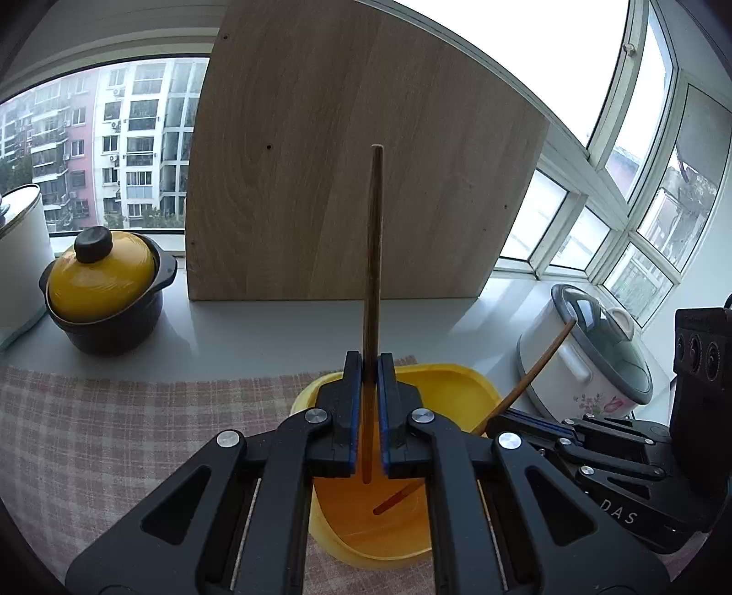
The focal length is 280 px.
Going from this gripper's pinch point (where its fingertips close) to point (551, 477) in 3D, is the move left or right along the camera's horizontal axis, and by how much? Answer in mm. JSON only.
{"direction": "right", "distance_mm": 47}

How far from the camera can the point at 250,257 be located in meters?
0.34

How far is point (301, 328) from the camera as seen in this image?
1.200 ft

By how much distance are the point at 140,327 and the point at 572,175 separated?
0.92 metres

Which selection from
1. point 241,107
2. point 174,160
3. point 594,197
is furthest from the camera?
point 594,197

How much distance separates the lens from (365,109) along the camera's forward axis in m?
0.28

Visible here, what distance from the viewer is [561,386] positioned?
31.0 centimetres

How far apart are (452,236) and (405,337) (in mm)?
185

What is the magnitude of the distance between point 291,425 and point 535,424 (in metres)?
0.13

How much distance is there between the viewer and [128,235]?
9.64 inches

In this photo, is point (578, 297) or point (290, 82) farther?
point (578, 297)

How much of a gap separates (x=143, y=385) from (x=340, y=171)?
334 millimetres

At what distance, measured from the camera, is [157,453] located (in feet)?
0.56

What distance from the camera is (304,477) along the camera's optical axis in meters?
0.06

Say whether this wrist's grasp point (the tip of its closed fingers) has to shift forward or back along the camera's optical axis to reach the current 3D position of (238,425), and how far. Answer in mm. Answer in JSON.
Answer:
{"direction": "forward", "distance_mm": 101}

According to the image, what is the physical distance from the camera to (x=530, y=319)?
594 millimetres

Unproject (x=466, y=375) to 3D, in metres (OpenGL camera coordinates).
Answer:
(0.073, -0.064, -0.191)

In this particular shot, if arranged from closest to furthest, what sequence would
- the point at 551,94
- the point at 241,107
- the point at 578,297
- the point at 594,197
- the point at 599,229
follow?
the point at 241,107
the point at 578,297
the point at 551,94
the point at 594,197
the point at 599,229

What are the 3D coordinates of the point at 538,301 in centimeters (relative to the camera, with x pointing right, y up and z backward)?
(48.8, -3.7, -69.7)

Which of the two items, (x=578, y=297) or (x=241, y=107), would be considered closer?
(x=241, y=107)

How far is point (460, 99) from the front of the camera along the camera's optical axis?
313mm

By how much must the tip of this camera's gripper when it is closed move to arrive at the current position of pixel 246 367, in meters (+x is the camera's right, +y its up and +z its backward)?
(-0.136, -0.054, -0.159)

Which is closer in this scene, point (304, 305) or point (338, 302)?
point (304, 305)

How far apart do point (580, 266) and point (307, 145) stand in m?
1.43

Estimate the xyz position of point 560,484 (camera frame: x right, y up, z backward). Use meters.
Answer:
(0.048, -0.048, -0.045)

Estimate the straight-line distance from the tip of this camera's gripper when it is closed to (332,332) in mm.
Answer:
252

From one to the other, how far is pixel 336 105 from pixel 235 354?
0.31m
